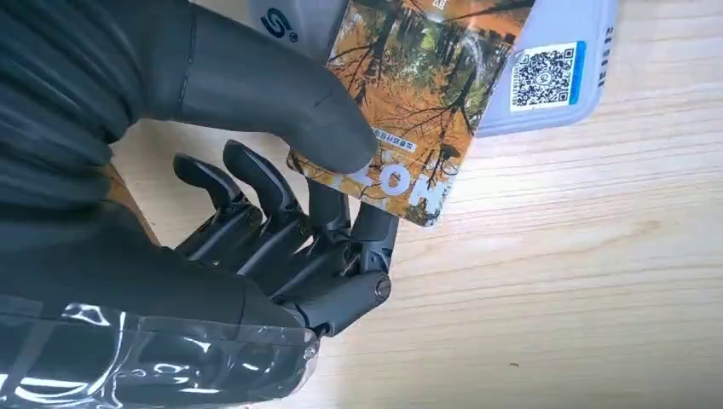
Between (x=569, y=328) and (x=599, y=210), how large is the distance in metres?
0.09

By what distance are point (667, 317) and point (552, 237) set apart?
0.11m

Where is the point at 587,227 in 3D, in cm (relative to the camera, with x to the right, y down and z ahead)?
(12.6, 1.2, 20.4)

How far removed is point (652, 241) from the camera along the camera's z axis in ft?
0.68

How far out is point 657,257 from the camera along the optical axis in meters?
0.21

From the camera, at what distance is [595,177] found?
0.618ft

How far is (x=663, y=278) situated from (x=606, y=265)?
0.04 meters

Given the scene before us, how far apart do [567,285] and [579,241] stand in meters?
0.03

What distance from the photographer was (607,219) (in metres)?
0.20

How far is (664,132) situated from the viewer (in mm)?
175

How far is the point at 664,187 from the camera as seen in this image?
0.19 m

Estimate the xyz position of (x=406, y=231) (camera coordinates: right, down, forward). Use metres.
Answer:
(0.025, 0.014, 0.209)

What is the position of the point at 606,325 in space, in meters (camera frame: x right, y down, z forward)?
(0.161, 0.078, 0.241)

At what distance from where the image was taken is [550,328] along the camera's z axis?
244 mm

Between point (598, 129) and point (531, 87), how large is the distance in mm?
56

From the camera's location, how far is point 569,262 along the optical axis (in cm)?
21.6

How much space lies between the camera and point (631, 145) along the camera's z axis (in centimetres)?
17.9
